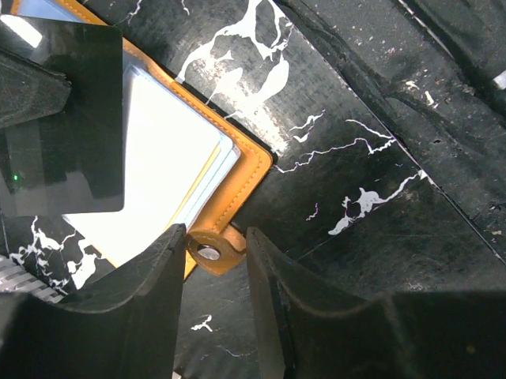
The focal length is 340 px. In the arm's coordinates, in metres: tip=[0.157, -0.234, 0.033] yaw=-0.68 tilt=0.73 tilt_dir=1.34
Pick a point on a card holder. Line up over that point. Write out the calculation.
Card holder: pixel (213, 233)
Going straight down, the gripper lands at: (219, 229)
Offset right in the image ≈ -0.003 m
Offset up in the image ≈ -0.001 m
Image right, in the arm's axes = (cos(yaw), sin(yaw)) = (cos(-0.68), sin(-0.68)) = (0.778, -0.629)
Image up, in the arm's axes = (-sin(yaw), cos(yaw)) = (0.629, 0.778)
Move = offset right × image right + offset up × image up = -0.003 × (0.778, -0.629) + (-0.001) × (0.629, 0.778) = (-0.003, 0.001) m
Goal = tip + move = (0.157, -0.234) + (-0.003, 0.001) = (0.154, -0.233) m
Distance to move = √((-0.003)² + 0.001²) = 0.003 m
Lined up before the move (within 0.02 m)? 0.003 < 0.02, so yes
